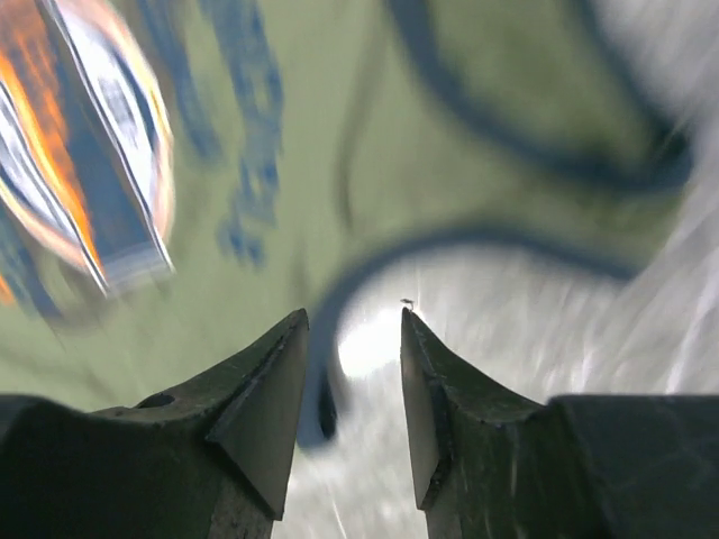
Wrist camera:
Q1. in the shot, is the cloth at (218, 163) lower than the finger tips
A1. no

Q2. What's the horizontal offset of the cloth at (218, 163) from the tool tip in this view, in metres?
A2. 0.079 m left

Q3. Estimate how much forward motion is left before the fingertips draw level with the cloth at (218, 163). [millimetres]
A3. 119 mm

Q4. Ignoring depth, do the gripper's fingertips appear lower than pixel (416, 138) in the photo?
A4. yes

